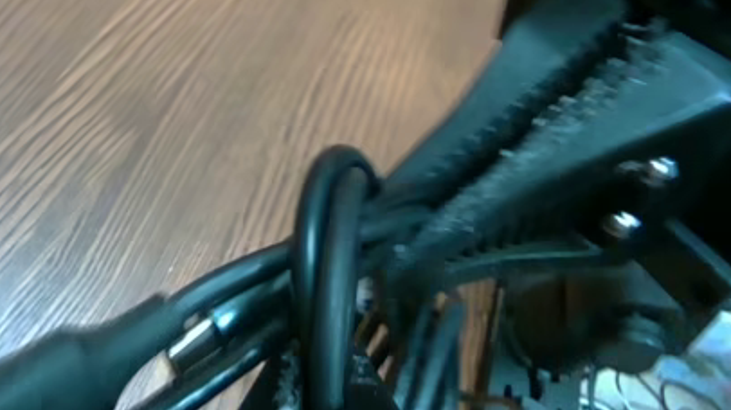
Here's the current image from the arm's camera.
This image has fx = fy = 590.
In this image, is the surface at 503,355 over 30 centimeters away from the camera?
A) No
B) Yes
B) Yes
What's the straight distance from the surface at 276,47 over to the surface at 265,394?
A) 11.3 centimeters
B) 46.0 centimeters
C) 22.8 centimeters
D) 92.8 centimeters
B) 46.0 centimeters
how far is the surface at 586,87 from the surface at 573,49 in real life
0.9 centimeters
